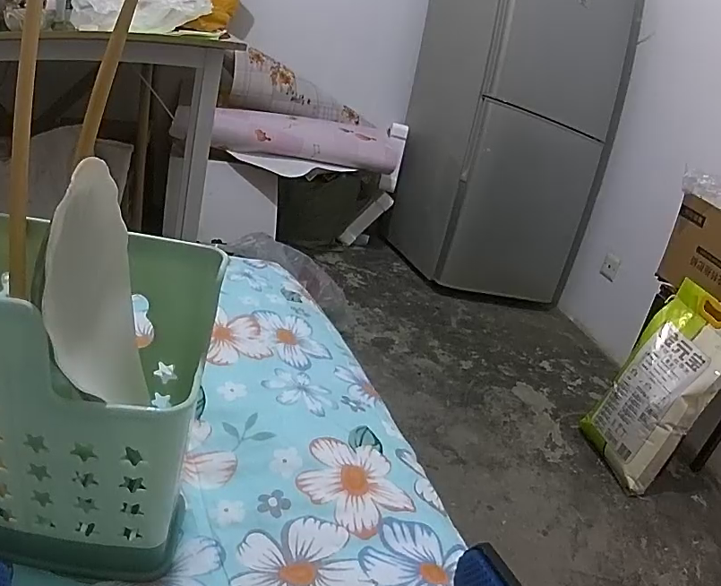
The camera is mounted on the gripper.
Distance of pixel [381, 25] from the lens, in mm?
~2145 millimeters
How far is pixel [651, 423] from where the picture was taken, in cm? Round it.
~122 centimeters
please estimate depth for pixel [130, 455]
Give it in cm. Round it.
~18 centimeters
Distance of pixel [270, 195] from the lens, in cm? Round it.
~183 centimeters
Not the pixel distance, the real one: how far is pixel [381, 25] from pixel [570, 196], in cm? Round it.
~101 centimeters
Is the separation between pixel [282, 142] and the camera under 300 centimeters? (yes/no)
yes
